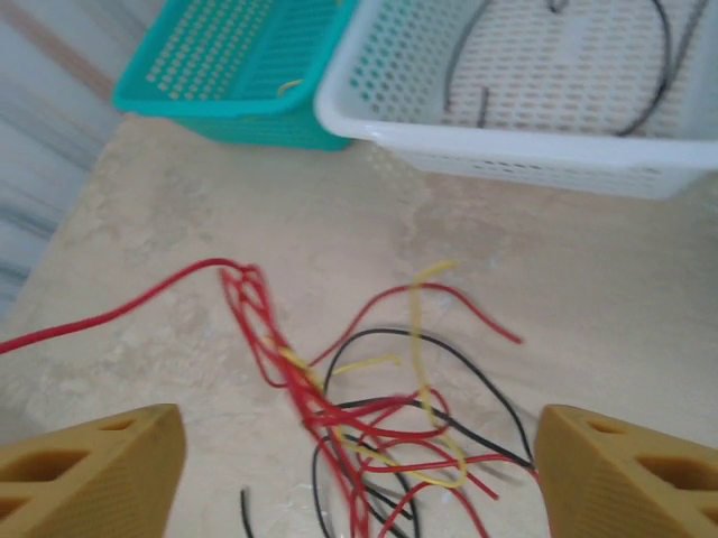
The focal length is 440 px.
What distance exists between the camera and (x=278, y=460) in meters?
0.332

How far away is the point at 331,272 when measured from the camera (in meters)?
0.376

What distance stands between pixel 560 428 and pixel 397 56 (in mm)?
333

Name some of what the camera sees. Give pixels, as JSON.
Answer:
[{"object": "cables", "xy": [370, 416]}]

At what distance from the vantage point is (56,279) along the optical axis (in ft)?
1.779

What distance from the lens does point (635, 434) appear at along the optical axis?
0.077m

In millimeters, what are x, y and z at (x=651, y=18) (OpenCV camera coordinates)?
(226, -190, 335)

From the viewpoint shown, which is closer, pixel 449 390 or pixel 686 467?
pixel 686 467

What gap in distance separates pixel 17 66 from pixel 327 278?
529 mm

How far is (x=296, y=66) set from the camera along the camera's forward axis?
495mm

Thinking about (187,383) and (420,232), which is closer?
(420,232)

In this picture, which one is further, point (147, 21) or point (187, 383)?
point (147, 21)

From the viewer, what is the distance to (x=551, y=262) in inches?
11.96

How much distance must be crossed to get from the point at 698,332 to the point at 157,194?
1.722 ft

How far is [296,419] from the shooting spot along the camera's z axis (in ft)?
1.108

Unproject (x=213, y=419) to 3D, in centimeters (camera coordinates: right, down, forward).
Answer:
(-12.0, 12.9, 36.9)

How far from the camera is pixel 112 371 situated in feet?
1.445

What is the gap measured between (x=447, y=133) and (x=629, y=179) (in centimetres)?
11.4
